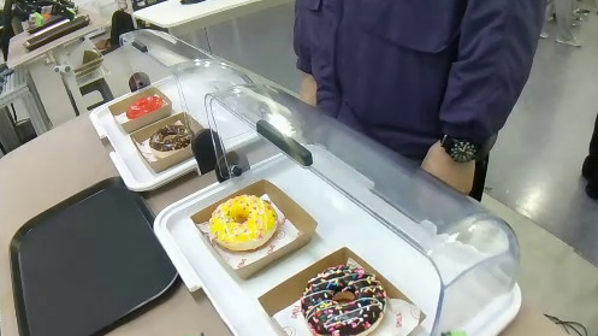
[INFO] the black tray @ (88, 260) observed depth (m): 0.626
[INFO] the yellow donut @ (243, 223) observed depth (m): 0.571
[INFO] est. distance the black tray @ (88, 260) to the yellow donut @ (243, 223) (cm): 26.7
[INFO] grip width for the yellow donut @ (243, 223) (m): 0.092
